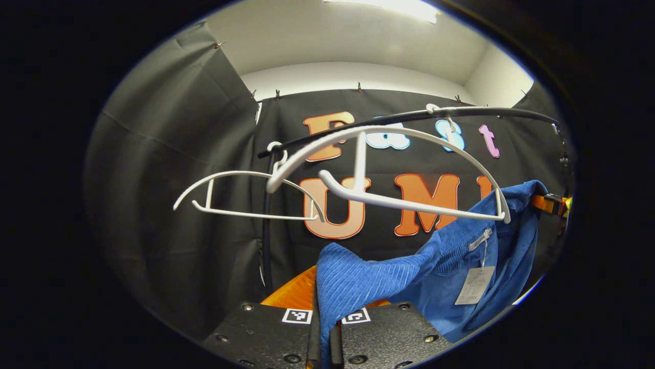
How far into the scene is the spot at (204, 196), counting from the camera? The estimated depth of the spot at (204, 196) from the camera is 474 millimeters.
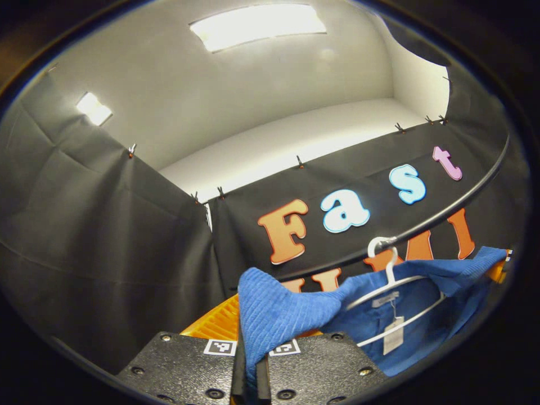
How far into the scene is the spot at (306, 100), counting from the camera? The estimated depth of the spot at (306, 100) from the camera is 1908 millimeters.
